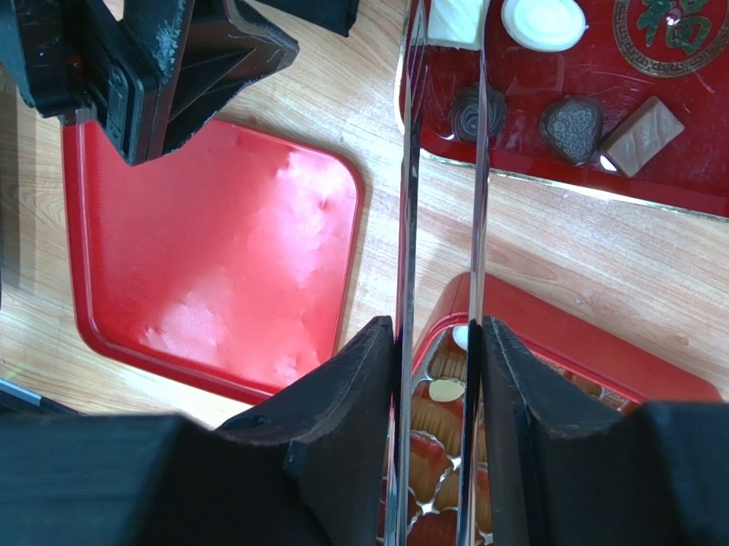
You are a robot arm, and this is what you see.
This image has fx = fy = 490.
[request] If you stood where the camera is, facing the same way, which way, left or right, would you turn your head to look straight at the dark heart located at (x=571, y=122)?
Options: left | right
[reply] right
[request] If each were laid down on its own shelf, which would need the longer shelf, the dark heart or the tray located at (x=213, y=232)?
Options: the dark heart | the tray
[reply] the tray
[request] Would you need to add to the dark heart's x-coordinate to reach the centre's x?
Options: yes | no
[reply] no
[request] To photograph it on a seamless paper sweep, which of the tray located at (x=213, y=232) or the dark heart would need the shorter sheet?
Options: the dark heart | the tray
[reply] the dark heart
